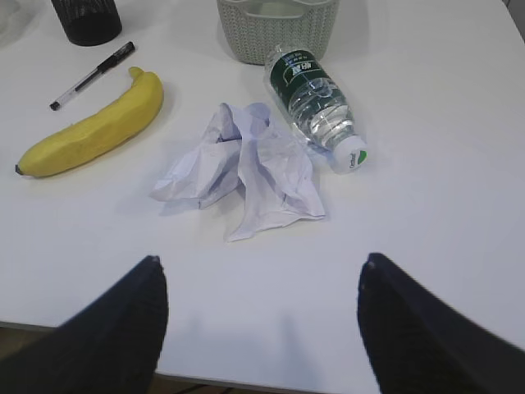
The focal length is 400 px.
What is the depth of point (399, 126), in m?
0.458
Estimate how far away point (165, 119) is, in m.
0.477
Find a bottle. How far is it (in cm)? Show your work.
Position in the image: (316, 104)
Edges: (294, 123), (339, 90)
Span in pixels = √((339 − 294)² + (123 − 90)²) = 56 px
Real span ≈ 5.8 cm
Distance = focal length × real span ÷ span in pixels = 400 × 5.8 ÷ 56 = 41.4 cm
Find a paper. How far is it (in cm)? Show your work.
Position in the image: (244, 149)
Edges: (200, 144), (294, 221)
Span in pixels = √((294 − 200)² + (221 − 144)²) = 122 px
Real span ≈ 11.4 cm
Distance = focal length × real span ÷ span in pixels = 400 × 11.4 ÷ 122 = 37.4 cm
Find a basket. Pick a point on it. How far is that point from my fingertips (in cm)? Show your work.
Where the fingertips would meet: pixel (260, 266), depth ≈ 12.1 cm
Basket: pixel (256, 25), depth ≈ 47.5 cm
Ahead = object depth − fingertip depth = 47.5 − 12.1 = 35.4 cm
Right of the fingertips ≈ -0.8 cm
Down from the fingertips ≈ -21.0 cm
Distance = √(ahead² + right² + down²) = √(35.4² + (-0.8)² + (-21.0)²) = 41.2 cm
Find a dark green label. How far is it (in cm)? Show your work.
Position in the image: (298, 67)
Edges: (274, 90), (315, 59)
Span in pixels = √((315 − 274)² + (90 − 59)²) = 51 px
Real span ≈ 5.5 cm
Distance = focal length × real span ÷ span in pixels = 400 × 5.5 ÷ 51 = 43.1 cm
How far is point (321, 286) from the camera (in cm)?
34.3
